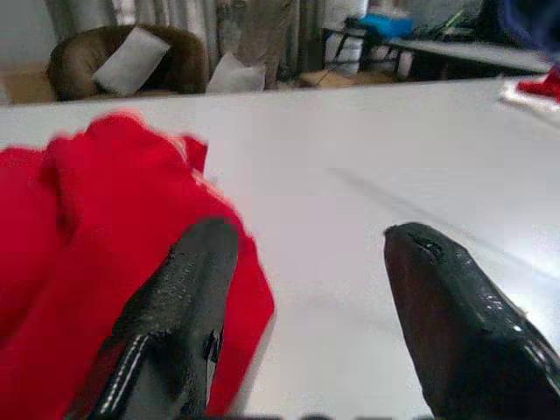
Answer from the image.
I'm checking: the point at (82, 193) further than 320 mm from the camera? -> No
For this photo, is the point at (287, 341) or the point at (459, 304) closer to the camera? -> Looking at the point at (287, 341) and the point at (459, 304), the camera sits closer to the point at (459, 304).
Which has the larger depth value, the point at (87, 234) or the point at (360, 189)? -> In this photo, of the point at (87, 234) and the point at (360, 189), the more distant one is the point at (360, 189).
what is distance of the point at (99, 224) to the camera -> The depth of the point at (99, 224) is 132 mm.
How much distance separates the camera from the point at (422, 369)? -> The point at (422, 369) lies at roughly 77 mm from the camera.
How far from the point at (99, 224) is the point at (87, 234)? -> Straight-line distance, the point at (87, 234) to the point at (99, 224): 9 mm.
